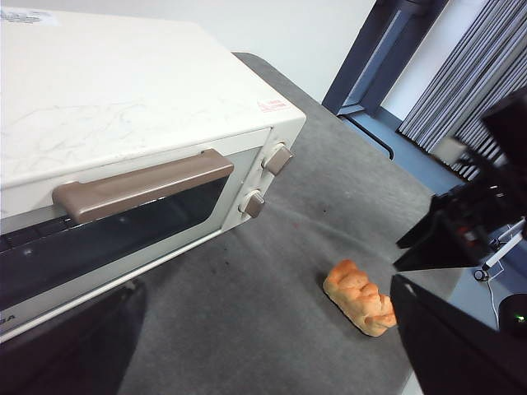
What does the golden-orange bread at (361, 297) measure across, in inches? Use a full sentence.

The real-world width of the golden-orange bread at (361, 297) is close to 2.2 in.

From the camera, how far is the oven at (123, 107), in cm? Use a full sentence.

The depth of the oven at (123, 107) is 28.1 cm.

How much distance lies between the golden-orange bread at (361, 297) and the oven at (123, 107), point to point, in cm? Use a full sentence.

Measured point to point, the golden-orange bread at (361, 297) and the oven at (123, 107) are 35.4 cm apart.

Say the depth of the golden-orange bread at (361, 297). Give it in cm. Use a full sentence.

Looking through the camera, the golden-orange bread at (361, 297) is about 47.5 cm away.

